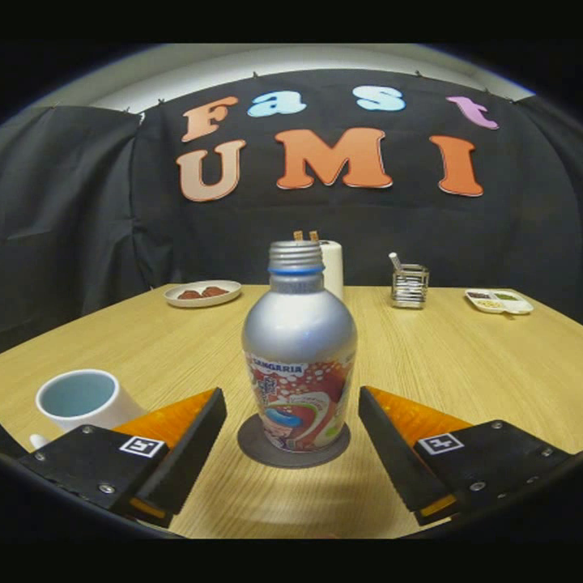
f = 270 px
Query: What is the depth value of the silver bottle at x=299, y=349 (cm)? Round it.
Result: 14 centimetres
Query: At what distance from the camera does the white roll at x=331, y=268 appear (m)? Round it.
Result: 0.55 metres
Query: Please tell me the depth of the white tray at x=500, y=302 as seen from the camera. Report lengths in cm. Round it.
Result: 49 centimetres
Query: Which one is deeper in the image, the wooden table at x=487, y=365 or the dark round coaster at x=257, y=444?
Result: The wooden table
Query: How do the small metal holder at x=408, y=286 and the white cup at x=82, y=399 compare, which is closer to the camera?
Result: The white cup
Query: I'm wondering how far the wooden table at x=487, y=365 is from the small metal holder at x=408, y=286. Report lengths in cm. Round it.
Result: 28 centimetres
